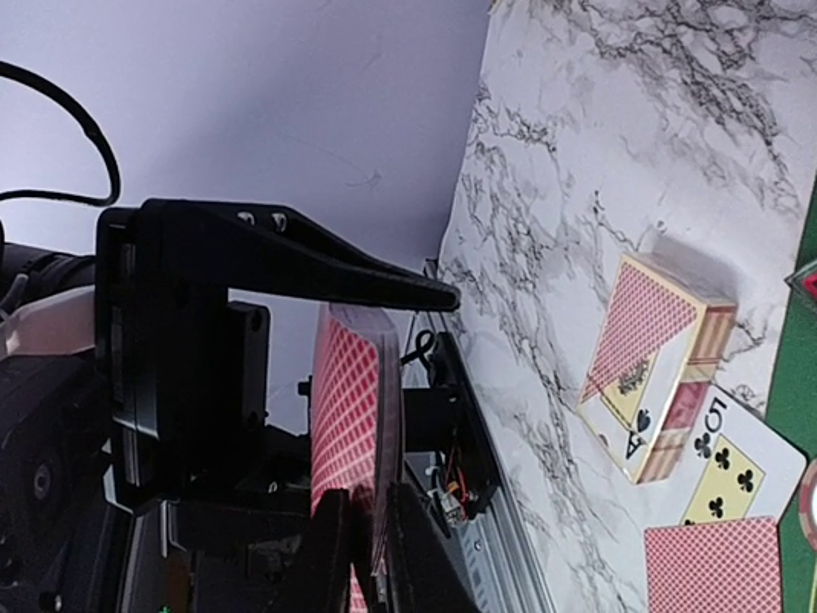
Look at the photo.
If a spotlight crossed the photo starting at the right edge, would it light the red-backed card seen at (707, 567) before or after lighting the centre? before
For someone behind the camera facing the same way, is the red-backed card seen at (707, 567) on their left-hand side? no
